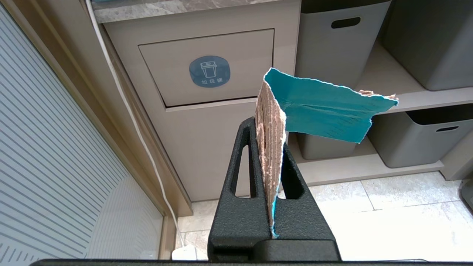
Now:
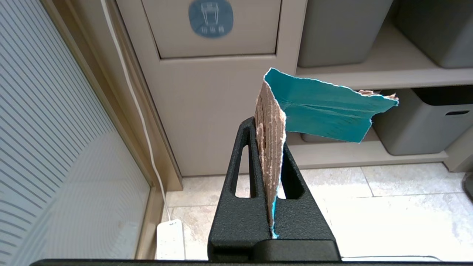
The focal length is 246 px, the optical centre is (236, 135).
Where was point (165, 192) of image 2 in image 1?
[177, 218]
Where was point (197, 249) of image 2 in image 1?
out of view
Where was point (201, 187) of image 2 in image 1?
[210, 210]
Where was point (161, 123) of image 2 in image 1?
[169, 159]
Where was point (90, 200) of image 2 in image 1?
[113, 246]
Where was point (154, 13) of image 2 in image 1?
[158, 73]
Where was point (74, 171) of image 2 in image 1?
[98, 224]
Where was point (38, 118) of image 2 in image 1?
[67, 188]
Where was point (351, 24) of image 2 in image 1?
[340, 60]
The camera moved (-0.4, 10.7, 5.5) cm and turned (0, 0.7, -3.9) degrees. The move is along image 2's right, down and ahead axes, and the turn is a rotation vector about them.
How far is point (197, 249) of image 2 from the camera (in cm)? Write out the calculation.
Same point in image 1: out of view, so can't triangulate
Depth by eye ≈ 88.0 cm
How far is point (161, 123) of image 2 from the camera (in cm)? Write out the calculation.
Same point in image 1: (169, 159)
Lens distortion: small
With the camera's turn undone = (169, 159) rotated by (0, -0.7, 3.9) degrees = (164, 154)
Shift in y = 154 - 123 = 31 px
Pixels from centre = 154 - 135 = 19 px
Depth = (focal length * move down - pixels from centre * move ahead) / shift = (246 * 10.7 - 19 * 5.5) / 31 = (2632.2 - 104.5) / 31 = 2527.7 / 31 = 81.5 cm
